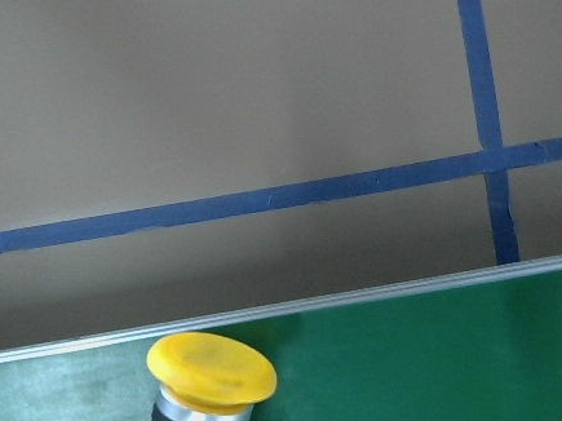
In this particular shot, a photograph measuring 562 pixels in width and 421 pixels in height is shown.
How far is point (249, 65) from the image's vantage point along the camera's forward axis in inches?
10.76

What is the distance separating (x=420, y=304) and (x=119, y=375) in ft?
0.34

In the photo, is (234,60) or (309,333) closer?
(309,333)

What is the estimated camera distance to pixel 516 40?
0.27 metres

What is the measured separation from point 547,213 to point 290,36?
138 millimetres

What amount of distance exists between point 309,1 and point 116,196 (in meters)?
0.12

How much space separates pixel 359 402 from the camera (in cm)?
20.0

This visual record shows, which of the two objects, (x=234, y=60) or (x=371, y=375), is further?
(x=234, y=60)

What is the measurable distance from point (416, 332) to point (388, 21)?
144 millimetres

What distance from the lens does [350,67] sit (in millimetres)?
272

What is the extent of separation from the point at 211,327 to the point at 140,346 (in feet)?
0.08

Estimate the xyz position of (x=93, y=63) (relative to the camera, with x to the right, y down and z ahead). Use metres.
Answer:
(-0.085, -0.066, 0.274)

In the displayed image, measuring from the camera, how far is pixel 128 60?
10.79 inches

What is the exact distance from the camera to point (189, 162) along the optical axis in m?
0.27

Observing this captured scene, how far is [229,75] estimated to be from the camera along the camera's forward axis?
273mm

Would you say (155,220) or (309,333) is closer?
(309,333)

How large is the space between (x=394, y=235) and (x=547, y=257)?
67 mm

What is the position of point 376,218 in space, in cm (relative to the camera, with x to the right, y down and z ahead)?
(4.3, 0.4, 27.0)

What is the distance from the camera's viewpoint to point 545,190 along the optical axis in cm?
26.9

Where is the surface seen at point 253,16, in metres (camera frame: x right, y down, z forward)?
(-0.012, -0.087, 0.274)

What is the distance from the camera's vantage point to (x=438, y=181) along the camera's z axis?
27.0cm
